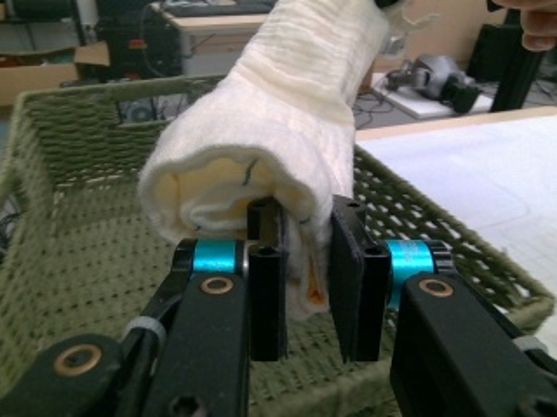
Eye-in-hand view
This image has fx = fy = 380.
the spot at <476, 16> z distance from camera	2.926m
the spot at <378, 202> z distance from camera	0.270m
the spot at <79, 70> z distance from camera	2.210m
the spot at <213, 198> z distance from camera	0.123m
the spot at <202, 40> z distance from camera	1.862m
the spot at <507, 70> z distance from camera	1.464m
